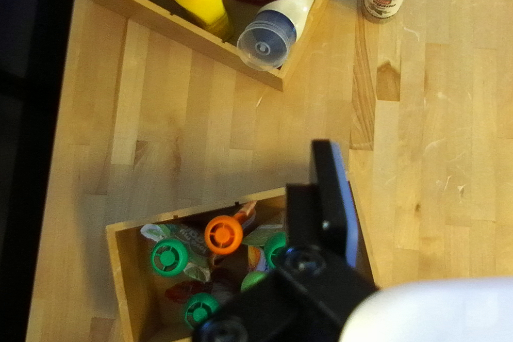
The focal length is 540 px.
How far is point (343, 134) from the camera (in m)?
0.637
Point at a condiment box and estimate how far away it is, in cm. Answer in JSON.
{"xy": [149, 7], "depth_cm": 57.2}
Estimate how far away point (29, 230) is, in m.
0.814
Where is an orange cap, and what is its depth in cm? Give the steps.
Pixel: (224, 232)
Edges: (204, 235), (243, 235)
Size in the image = 243 − 204 = 39 px
Actual size ≈ 3.2 cm
Depth = focal length × actual size ÷ size in the image = 540 × 3.2 ÷ 39 = 44.3 cm
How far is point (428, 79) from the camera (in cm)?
64.2
